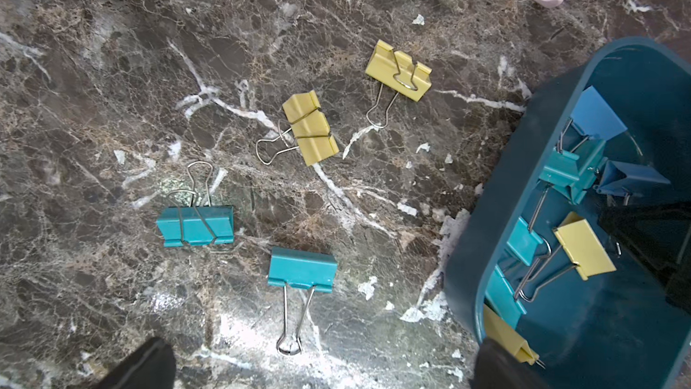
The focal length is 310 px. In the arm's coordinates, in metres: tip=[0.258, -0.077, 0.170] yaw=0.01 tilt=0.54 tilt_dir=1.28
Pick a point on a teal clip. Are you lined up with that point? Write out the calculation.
Teal clip: pixel (301, 269)
Where the gripper would land: (289, 258)
Offset right in the picture ≈ 0.010 m
Offset up in the picture ≈ -0.009 m
Picture right, in the arm's axes = (cos(yaw), sin(yaw)) = (cos(0.01), sin(0.01)) = (1.000, 0.010)
Picture up, in the arm's axes = (-sin(yaw), cos(yaw)) = (-0.010, 1.000)
Move = offset right × picture right + offset up × picture up = 0.010 × (1.000, 0.010) + (-0.009) × (-0.010, 1.000) = (0.010, -0.009) m
Goal = tip + move = (0.258, -0.077) + (0.010, -0.009) = (0.268, -0.086) m
Length of the move = √(0.010² + (-0.009)²) = 0.013 m
Lined up (within 0.02 m)? 0.013 < 0.02, so yes
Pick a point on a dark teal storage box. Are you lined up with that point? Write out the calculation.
Dark teal storage box: pixel (603, 328)
Where the gripper would land: (289, 258)
Offset right in the picture ≈ 0.261 m
Offset up in the picture ≈ -0.063 m
Picture right, in the arm's axes = (cos(yaw), sin(yaw)) = (cos(0.01), sin(0.01)) = (1.000, 0.010)
Picture up, in the arm's axes = (-sin(yaw), cos(yaw)) = (-0.010, 1.000)
Move = offset right × picture right + offset up × picture up = 0.261 × (1.000, 0.010) + (-0.063) × (-0.010, 1.000) = (0.262, -0.060) m
Goal = tip + move = (0.258, -0.077) + (0.262, -0.060) = (0.520, -0.137) m
Length of the move = √(0.262² + (-0.060)²) = 0.269 m
Lined up (within 0.02 m)? 0.269 ≥ 0.02, so no
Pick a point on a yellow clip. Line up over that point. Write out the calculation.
Yellow clip: pixel (575, 234)
Where the gripper would land: (289, 258)
Offset right in the picture ≈ 0.238 m
Offset up in the picture ≈ 0.011 m
Picture right, in the arm's axes = (cos(yaw), sin(yaw)) = (cos(0.01), sin(0.01)) = (1.000, 0.010)
Picture up, in the arm's axes = (-sin(yaw), cos(yaw)) = (-0.010, 1.000)
Move = offset right × picture right + offset up × picture up = 0.238 × (1.000, 0.010) + 0.011 × (-0.010, 1.000) = (0.238, 0.013) m
Goal = tip + move = (0.258, -0.077) + (0.238, 0.013) = (0.496, -0.064) m
Length of the move = √(0.238² + 0.013²) = 0.238 m
Lined up before moving (within 0.02 m)? 0.238 ≥ 0.02, so no
